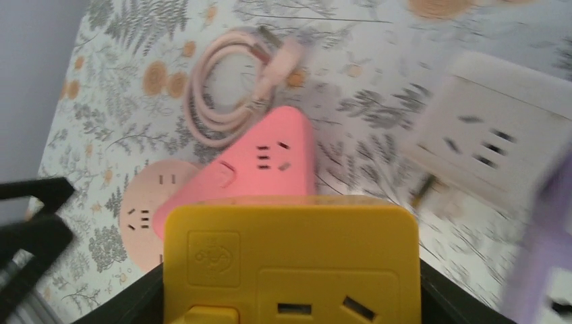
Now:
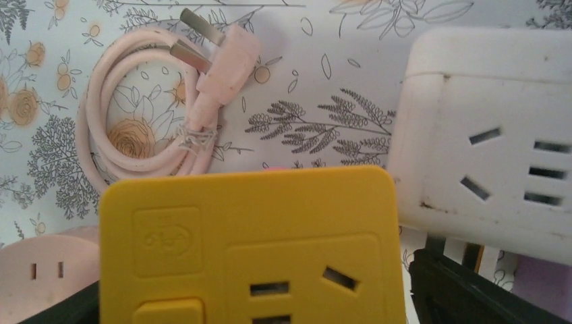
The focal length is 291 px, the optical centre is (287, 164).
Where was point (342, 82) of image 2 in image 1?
[413, 79]
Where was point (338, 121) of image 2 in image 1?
[408, 107]
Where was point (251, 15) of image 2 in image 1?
[352, 27]
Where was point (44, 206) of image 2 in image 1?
[184, 154]
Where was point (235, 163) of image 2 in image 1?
[327, 131]
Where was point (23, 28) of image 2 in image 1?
[182, 30]
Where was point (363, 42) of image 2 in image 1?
[433, 51]
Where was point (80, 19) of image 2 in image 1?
[223, 25]
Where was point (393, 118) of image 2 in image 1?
hidden
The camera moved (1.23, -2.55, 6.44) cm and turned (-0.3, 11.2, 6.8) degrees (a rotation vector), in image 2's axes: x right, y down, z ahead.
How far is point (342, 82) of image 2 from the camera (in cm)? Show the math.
In image 1: (413, 79)
Lens distortion: small
Corrected for the turn = (413, 79) rotated by (0.3, -11.2, -6.8) degrees = (340, 72)
Disparity in y = 72 - 82 = -10 px
Pixels from centre = 72 - 164 = -92 px
Depth = (focal length * move down - pixels from centre * move ahead) / disparity = (291 * (-2.55) - (-92) * 6.44) / (-10) = (-742.05 - (-592.48)) / (-10) = -149.57 / (-10) = 15.0 cm
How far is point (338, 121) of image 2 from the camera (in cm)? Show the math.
In image 1: (408, 107)
Lens distortion: small
Corrected for the turn = (408, 107) rotated by (0.3, -11.2, -6.8) degrees = (339, 99)
Disparity in y = 99 - 121 = -22 px
Pixels from centre = 99 - 164 = -65 px
Depth = (focal length * move down - pixels from centre * move ahead) / disparity = (291 * (-2.55) - (-65) * 6.44) / (-22) = (-742.05 - (-418.6)) / (-22) = -323.45 / (-22) = 14.7 cm
